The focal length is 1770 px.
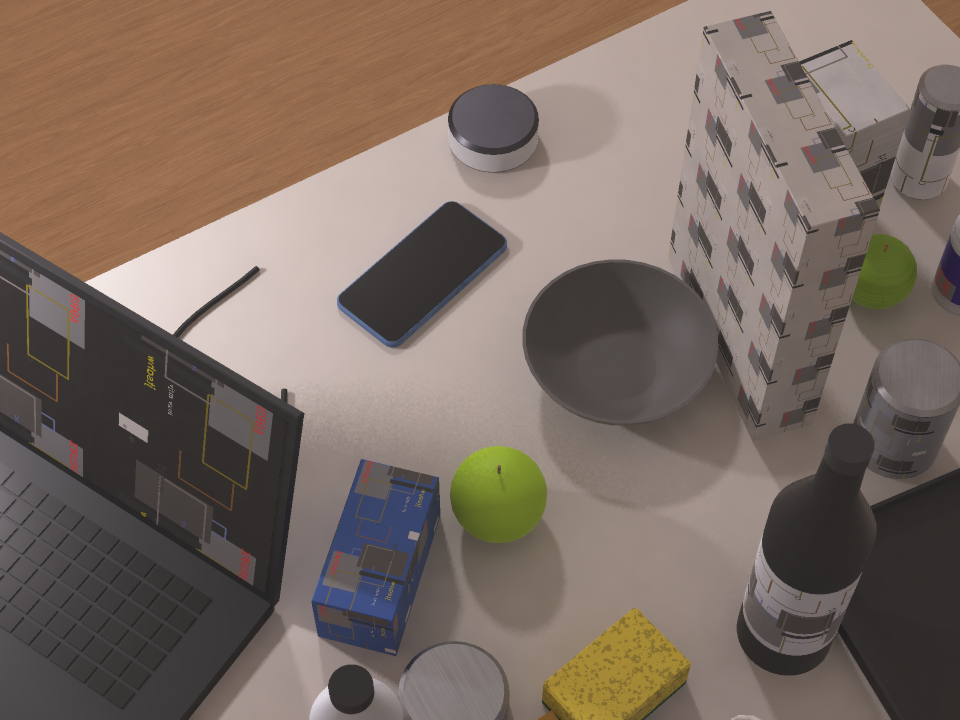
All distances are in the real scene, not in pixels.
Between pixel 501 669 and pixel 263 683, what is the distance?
0.189m

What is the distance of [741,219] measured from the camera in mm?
1383

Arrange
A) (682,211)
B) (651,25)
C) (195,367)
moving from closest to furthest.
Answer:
1. (195,367)
2. (682,211)
3. (651,25)

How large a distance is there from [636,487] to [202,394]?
0.386 m

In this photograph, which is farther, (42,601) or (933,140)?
(933,140)

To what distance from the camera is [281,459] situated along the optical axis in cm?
129.9

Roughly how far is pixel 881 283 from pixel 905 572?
0.257 m

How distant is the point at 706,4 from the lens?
1.776 meters

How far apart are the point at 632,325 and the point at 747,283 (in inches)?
6.86

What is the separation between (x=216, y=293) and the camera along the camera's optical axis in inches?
62.45

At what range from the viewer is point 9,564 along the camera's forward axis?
142.8 centimetres

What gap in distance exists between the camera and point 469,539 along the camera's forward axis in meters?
1.455

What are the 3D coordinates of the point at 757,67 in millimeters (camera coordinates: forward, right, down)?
(1330, 208, -220)

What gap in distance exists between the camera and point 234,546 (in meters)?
1.394

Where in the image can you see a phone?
(421,274)

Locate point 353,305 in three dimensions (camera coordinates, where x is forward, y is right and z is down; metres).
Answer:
(1.570, -0.112, -0.048)

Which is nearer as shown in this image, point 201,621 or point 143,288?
point 201,621

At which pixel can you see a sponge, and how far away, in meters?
(618, 674), 1.351 meters

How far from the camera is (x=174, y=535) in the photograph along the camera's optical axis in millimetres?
1433
